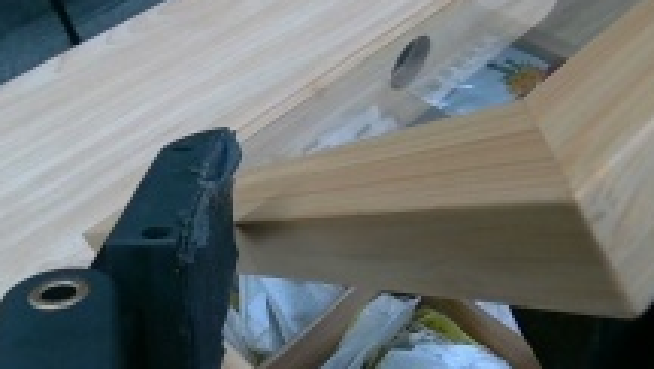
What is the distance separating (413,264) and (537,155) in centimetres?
2.5

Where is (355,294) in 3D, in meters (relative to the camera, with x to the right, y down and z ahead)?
(0.010, 0.039, 0.232)

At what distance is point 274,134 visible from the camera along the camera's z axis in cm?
28.3

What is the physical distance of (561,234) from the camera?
6.7cm

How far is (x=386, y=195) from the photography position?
0.291 feet

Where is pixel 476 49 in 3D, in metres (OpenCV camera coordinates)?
(0.073, -0.066, 0.323)

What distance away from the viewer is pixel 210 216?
90 millimetres

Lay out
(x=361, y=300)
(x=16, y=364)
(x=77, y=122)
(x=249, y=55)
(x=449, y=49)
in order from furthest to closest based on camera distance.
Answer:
(x=249, y=55), (x=77, y=122), (x=449, y=49), (x=361, y=300), (x=16, y=364)

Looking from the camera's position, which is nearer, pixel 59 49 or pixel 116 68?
pixel 116 68

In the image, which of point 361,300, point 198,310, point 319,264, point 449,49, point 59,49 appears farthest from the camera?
point 59,49

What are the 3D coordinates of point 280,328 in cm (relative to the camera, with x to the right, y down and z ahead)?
(-1.8, 5.4, 24.6)

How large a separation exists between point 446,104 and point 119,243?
243 mm

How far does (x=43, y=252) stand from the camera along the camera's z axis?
1.142 ft

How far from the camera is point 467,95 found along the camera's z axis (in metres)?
0.31

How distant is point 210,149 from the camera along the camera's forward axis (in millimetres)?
104

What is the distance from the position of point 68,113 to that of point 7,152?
4.5cm

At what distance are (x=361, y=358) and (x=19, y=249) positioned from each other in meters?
0.22

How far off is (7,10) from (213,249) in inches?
77.58

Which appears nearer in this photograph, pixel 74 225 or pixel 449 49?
pixel 449 49

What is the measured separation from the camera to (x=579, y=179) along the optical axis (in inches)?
2.54

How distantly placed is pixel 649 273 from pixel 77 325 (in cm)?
6.0

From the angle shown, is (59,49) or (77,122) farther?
(59,49)

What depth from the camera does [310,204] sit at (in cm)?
10.3
